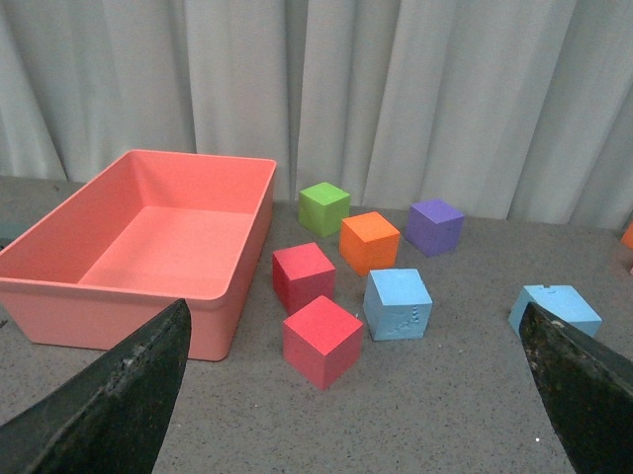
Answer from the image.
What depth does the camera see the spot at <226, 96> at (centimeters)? 64.6
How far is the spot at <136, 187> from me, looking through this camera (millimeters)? 659
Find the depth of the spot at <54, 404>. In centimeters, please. 6.4
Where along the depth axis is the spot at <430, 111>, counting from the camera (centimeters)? 62.7
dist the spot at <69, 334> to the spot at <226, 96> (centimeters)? 42.6
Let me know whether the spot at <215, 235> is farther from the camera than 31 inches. No
